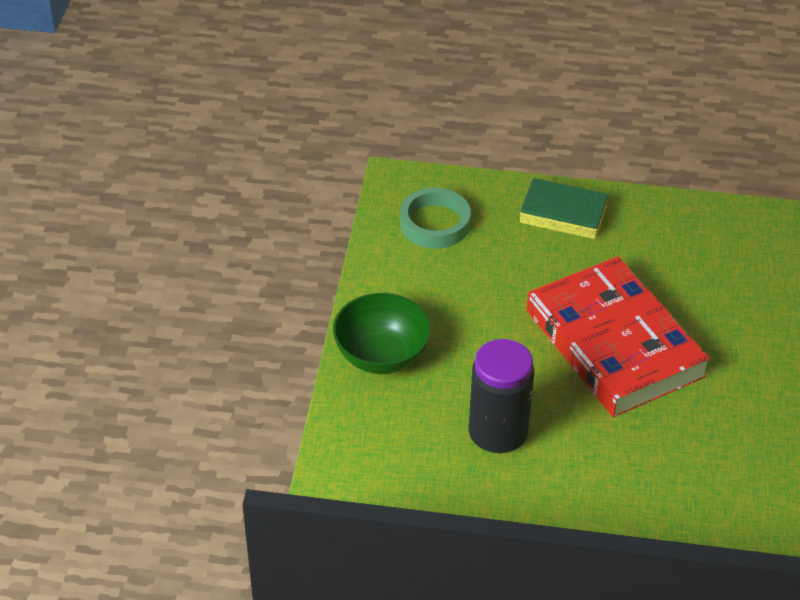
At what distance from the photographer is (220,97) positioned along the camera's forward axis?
3652 mm

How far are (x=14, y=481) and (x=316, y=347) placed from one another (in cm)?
63.3

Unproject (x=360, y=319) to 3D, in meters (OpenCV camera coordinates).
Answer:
(-0.051, 0.025, 2.037)

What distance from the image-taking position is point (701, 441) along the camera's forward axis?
1932mm

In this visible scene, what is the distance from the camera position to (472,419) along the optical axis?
6.227 ft

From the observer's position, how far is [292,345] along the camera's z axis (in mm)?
3129

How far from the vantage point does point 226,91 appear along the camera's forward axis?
3.667m

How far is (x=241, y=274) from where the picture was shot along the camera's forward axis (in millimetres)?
3262

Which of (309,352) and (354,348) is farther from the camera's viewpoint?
(309,352)

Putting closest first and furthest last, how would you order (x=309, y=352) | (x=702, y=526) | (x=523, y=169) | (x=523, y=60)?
(x=702, y=526), (x=309, y=352), (x=523, y=169), (x=523, y=60)

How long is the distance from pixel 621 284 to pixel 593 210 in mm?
153

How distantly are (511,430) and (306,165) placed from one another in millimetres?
1708

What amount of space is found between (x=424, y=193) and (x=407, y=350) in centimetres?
27.6

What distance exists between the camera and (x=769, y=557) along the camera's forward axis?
1.593 meters

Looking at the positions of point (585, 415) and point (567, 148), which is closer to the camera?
point (585, 415)

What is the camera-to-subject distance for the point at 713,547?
160.1 cm

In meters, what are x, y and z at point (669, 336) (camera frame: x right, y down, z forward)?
(0.340, 0.046, 2.002)
